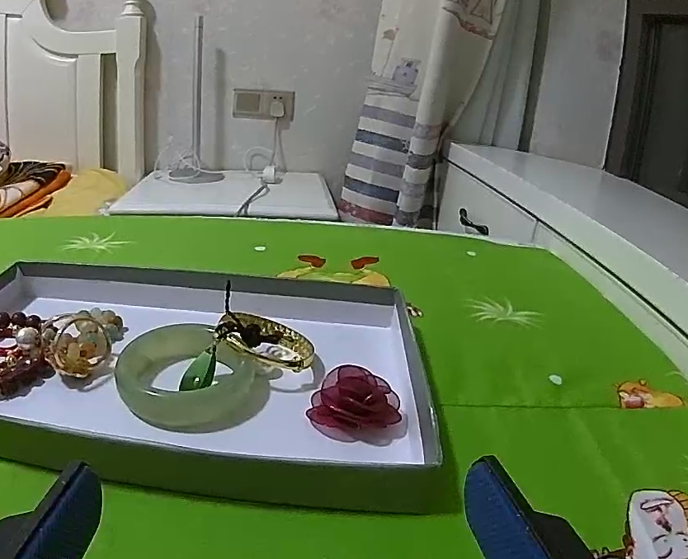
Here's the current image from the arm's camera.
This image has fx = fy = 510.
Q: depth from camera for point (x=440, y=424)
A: 27.4 centimeters
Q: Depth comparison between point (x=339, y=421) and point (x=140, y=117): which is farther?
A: point (x=140, y=117)
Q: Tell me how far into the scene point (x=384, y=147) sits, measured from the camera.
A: 116.0 centimeters
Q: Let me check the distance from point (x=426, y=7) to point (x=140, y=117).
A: 85.0 centimeters
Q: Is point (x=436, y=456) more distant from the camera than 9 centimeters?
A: yes
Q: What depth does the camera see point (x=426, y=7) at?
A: 104.8 centimeters
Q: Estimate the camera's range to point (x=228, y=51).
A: 132.8 centimeters
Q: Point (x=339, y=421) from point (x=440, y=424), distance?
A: 6.1 centimeters
